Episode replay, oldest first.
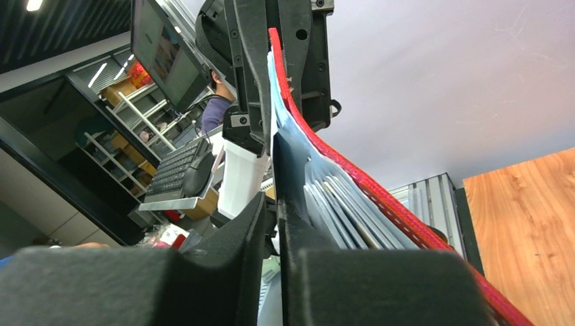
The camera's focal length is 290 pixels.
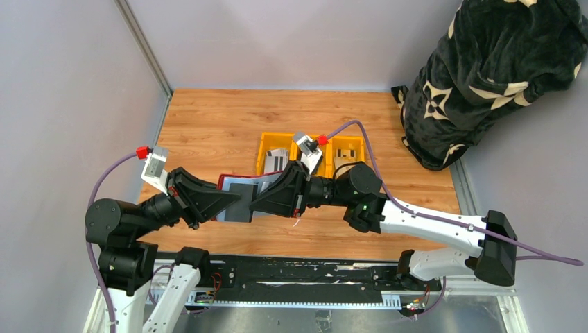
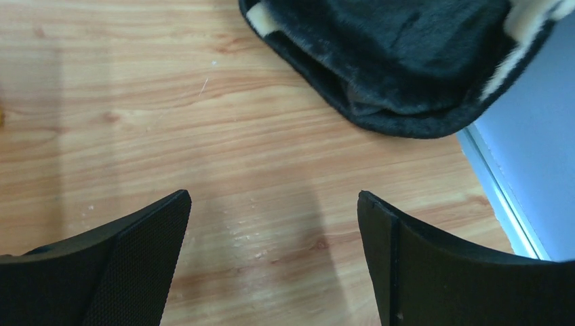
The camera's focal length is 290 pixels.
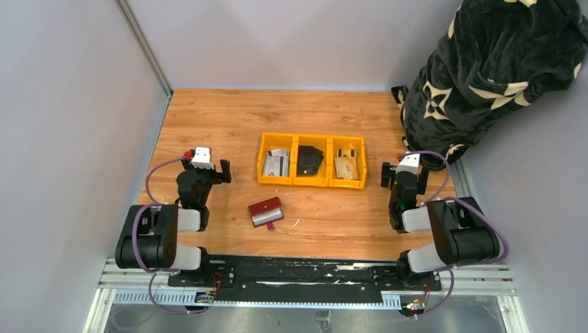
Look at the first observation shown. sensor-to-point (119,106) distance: 3.95 metres
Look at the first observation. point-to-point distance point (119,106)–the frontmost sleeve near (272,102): 4.50 metres
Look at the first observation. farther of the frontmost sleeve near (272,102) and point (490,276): Point (490,276)
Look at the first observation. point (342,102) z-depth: 0.64 metres
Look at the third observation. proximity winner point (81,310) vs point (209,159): Point (81,310)
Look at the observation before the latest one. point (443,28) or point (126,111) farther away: Point (126,111)
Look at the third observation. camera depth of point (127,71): 0.20 metres
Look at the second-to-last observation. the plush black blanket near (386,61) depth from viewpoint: 0.18 metres
